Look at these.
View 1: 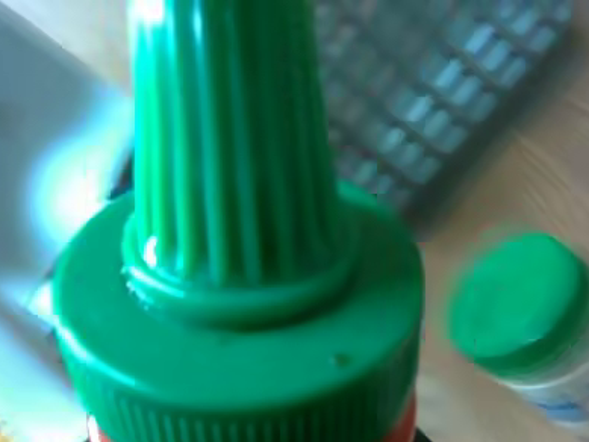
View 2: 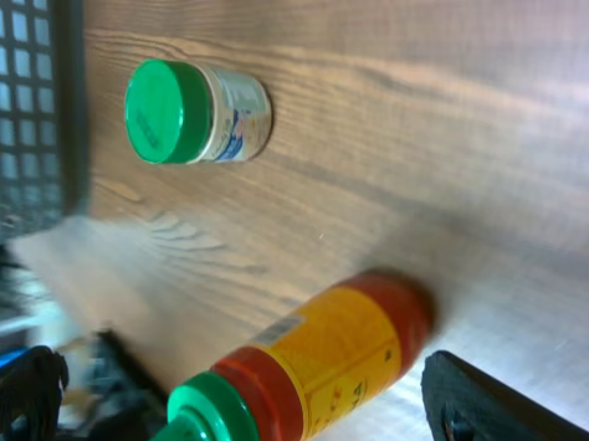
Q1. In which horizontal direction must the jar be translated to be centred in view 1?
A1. Left.

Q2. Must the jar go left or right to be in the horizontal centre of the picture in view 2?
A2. Right.

